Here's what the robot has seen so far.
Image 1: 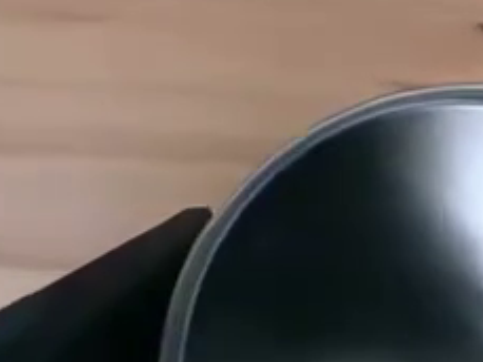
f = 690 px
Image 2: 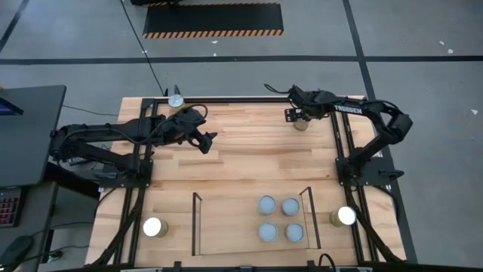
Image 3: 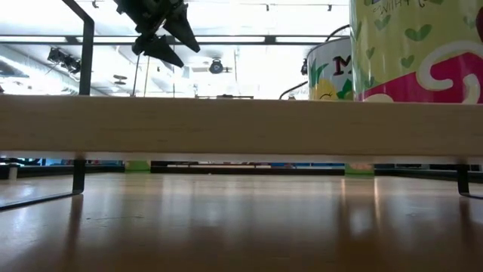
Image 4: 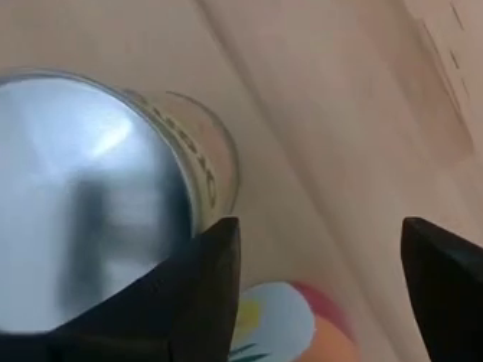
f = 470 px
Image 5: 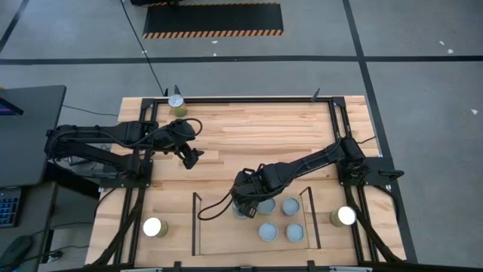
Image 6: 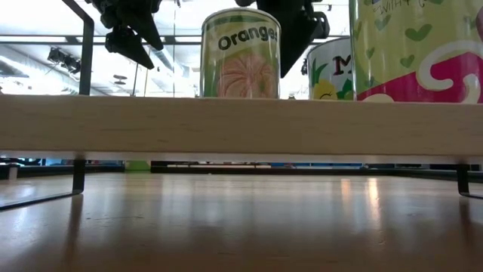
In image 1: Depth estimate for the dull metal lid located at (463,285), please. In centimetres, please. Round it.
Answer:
8
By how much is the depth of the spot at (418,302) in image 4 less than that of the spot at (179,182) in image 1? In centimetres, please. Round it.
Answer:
9
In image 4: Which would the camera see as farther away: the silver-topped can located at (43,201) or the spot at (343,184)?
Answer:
spot at (343,184)
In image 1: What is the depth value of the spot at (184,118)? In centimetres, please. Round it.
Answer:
18
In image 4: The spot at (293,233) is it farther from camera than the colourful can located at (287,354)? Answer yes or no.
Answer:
Yes.
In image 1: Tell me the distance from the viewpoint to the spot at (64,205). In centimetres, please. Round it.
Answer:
19
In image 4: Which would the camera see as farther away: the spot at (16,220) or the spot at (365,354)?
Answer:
spot at (365,354)
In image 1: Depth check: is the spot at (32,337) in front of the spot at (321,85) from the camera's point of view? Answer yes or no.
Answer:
Yes.
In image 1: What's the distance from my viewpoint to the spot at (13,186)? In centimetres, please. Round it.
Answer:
19
